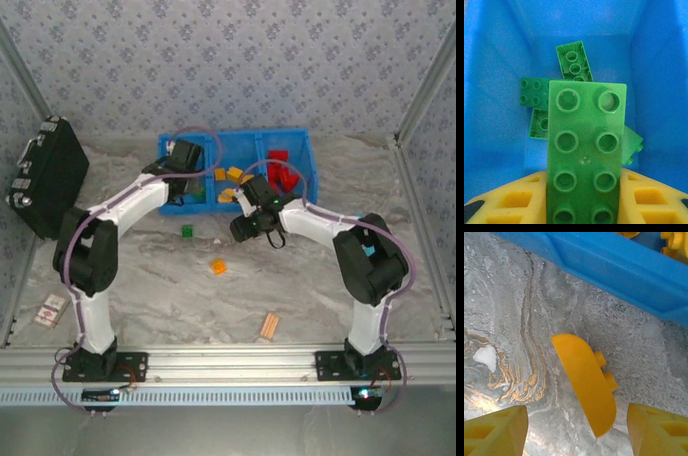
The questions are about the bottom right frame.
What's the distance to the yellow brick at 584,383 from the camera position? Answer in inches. ~4.1 in
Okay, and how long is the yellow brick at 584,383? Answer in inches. ~2.2 in
